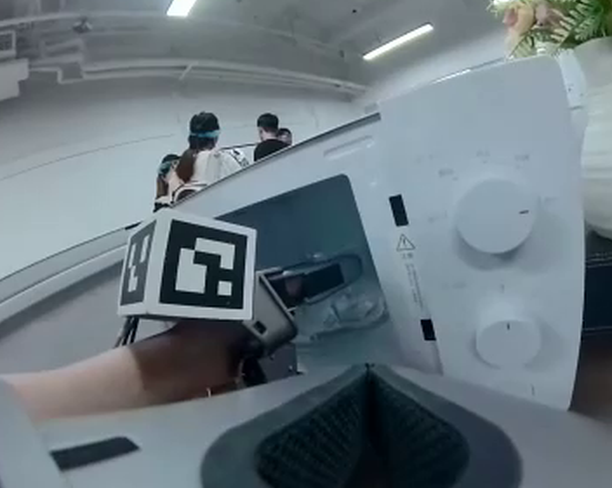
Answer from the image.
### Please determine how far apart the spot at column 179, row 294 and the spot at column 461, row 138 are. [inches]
6.9

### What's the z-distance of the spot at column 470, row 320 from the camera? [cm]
13.7

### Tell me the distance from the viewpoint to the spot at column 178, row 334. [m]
0.167

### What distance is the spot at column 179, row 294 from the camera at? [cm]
15.1

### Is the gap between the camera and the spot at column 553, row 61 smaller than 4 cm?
nope

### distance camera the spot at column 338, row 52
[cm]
367.3

